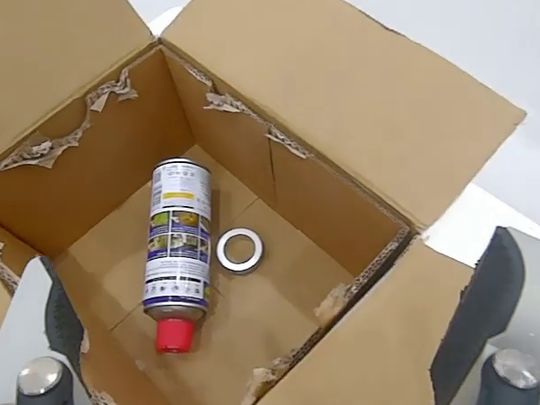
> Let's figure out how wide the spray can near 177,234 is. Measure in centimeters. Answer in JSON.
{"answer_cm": 6.2}
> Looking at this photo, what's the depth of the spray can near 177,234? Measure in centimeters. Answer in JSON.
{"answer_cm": 42.0}
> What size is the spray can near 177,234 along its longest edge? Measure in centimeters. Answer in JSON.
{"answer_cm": 19.0}
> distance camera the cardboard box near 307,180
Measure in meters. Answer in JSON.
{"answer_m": 0.384}
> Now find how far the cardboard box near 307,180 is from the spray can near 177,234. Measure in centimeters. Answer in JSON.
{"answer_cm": 13.8}
